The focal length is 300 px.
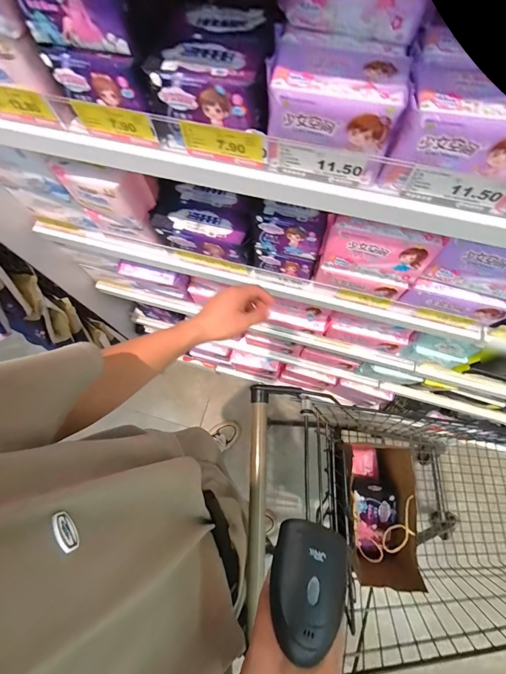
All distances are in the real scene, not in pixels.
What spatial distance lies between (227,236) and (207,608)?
47.4 cm

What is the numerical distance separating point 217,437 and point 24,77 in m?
1.173

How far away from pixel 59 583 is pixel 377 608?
735 mm

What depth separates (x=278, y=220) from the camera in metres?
0.433

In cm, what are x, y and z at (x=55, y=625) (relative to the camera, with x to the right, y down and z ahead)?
(-9.9, 14.5, 15.3)

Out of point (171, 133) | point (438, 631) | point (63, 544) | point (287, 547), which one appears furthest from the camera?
point (438, 631)

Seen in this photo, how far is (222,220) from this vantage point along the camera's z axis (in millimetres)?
501

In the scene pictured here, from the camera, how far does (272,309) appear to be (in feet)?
2.278

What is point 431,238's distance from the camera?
15.16 inches

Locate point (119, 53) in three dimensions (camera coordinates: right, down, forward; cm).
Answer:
(-12.6, -26.7, 28.6)

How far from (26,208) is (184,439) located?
0.535m

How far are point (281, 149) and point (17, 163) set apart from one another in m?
0.424

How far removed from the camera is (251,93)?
281 millimetres

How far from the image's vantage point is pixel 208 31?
0.978 ft

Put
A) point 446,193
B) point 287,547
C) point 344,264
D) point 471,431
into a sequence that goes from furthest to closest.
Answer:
point 471,431 > point 344,264 > point 446,193 > point 287,547

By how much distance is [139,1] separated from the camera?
0.283 meters

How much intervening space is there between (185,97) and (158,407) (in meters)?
1.202

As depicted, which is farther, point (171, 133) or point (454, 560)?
point (454, 560)

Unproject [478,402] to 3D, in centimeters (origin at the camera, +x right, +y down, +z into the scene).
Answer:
(65.5, 19.2, 88.3)

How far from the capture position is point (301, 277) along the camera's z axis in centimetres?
53.9

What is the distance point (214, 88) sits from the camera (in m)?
0.282

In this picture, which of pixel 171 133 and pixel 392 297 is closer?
pixel 171 133

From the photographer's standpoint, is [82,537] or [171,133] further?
[171,133]
